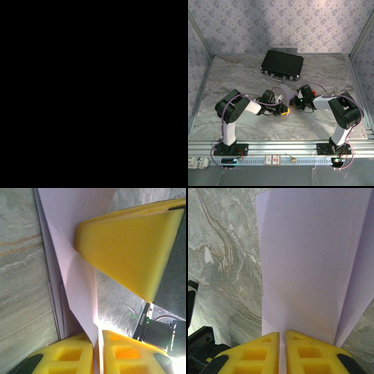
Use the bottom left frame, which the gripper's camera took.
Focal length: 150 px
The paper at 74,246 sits 2.2 in from the gripper's fingertips.
